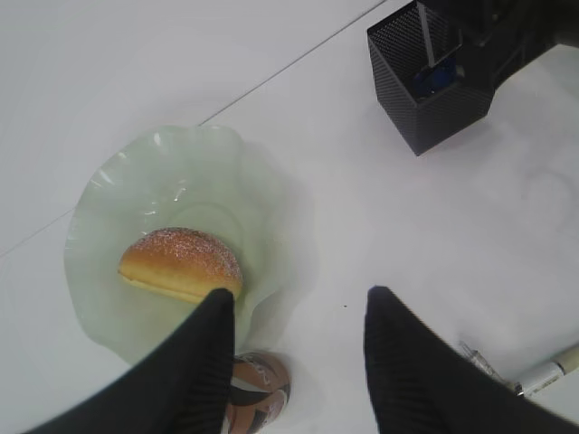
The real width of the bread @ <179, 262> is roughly 60 millimeters.
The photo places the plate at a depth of 443 millimeters.
